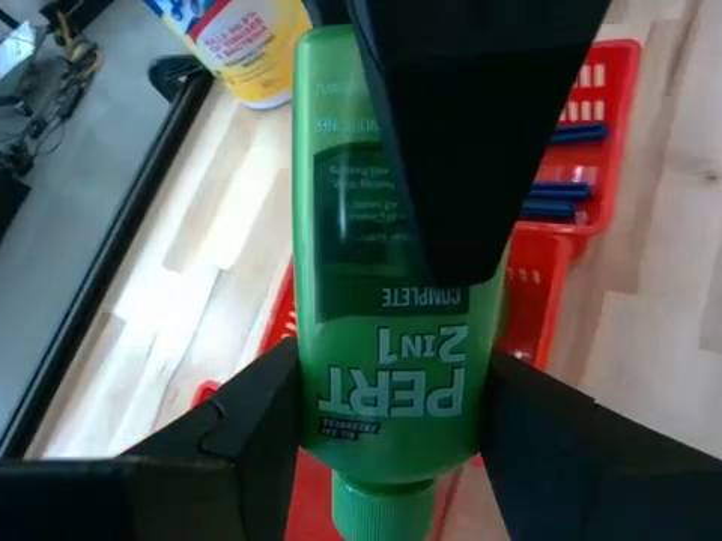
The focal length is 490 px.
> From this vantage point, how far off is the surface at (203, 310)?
Approximately 0.392 metres
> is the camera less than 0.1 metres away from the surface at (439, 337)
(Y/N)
Y
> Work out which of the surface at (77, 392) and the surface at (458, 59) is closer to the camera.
The surface at (458, 59)
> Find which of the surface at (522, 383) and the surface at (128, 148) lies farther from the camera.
The surface at (128, 148)
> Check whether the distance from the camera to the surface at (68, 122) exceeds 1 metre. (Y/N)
Y
